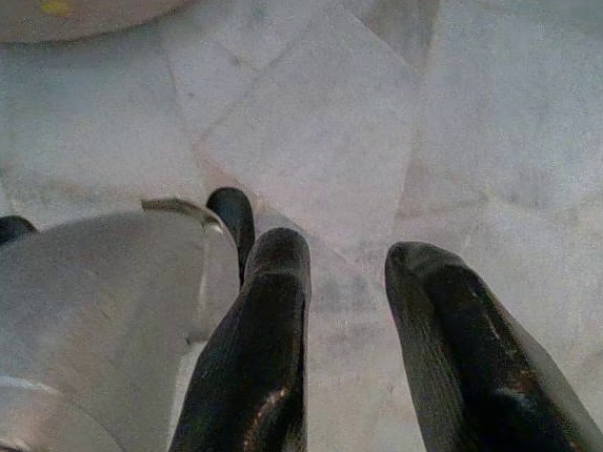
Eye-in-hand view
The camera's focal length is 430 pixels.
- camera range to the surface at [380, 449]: 67.7 cm
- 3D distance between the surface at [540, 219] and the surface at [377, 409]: 39.4 cm
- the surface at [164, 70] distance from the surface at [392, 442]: 65.3 cm
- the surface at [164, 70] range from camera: 57.0 cm
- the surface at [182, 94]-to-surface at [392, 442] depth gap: 8.9 cm
